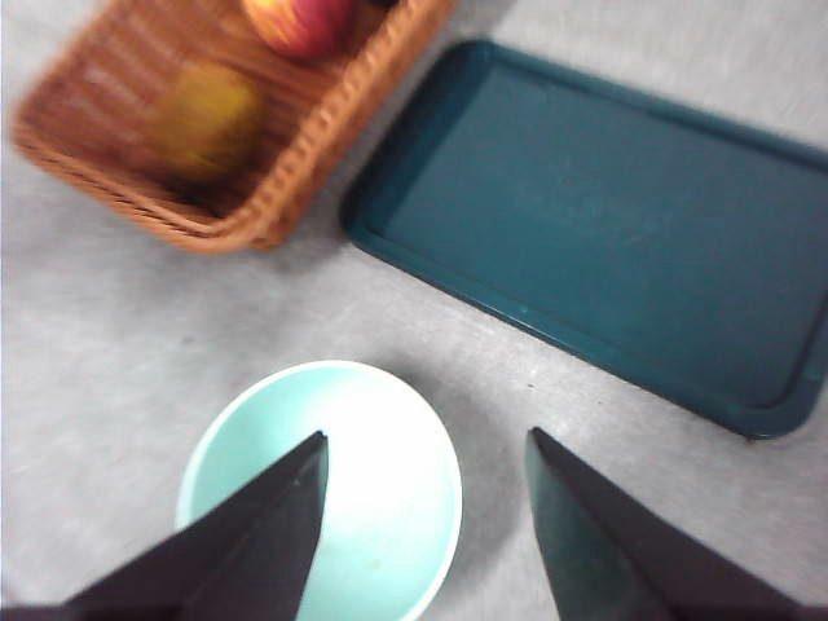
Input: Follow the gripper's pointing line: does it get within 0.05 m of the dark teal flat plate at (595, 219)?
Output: no
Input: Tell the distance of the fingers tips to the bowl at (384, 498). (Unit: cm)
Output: around 18.0 cm
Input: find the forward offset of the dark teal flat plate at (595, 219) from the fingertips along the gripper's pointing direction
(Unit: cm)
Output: around 21.6 cm
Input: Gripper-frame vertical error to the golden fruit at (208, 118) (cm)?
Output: up by 5.3 cm
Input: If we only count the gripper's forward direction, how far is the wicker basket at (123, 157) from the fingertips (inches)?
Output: around 11.5 in
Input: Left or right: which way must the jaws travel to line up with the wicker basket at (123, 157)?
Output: left
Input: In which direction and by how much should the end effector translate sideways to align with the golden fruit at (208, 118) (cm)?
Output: left by 12.3 cm
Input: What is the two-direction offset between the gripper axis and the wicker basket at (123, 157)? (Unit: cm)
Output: left by 19.8 cm / up by 2.6 cm
